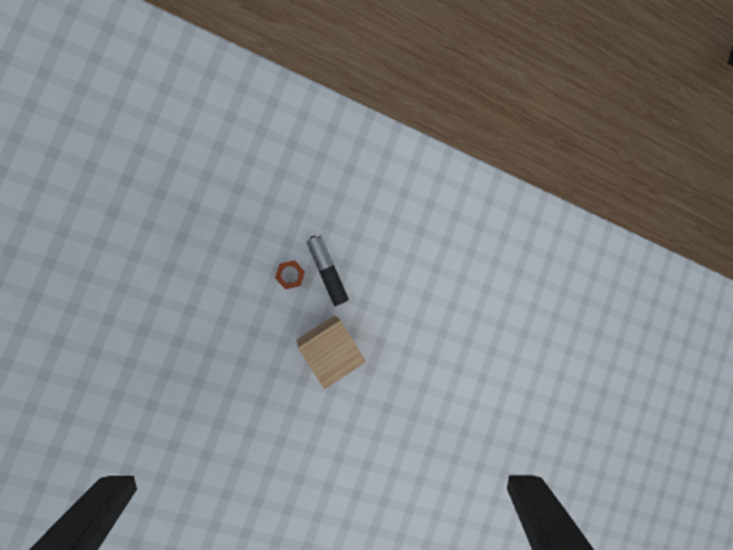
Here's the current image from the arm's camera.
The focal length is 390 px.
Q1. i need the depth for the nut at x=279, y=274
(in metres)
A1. 0.23 m or so.

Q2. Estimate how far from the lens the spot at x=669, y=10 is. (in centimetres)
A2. Around 136 cm.

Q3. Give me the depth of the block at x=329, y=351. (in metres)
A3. Somewhere near 0.22 m.

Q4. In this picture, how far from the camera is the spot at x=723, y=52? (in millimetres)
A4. The spot at x=723, y=52 sits about 1413 mm away.

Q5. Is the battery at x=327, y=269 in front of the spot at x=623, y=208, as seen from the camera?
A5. Yes.

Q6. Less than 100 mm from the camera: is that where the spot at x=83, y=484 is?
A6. No.

